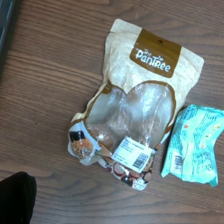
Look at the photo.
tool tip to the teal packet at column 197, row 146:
0.227 m.
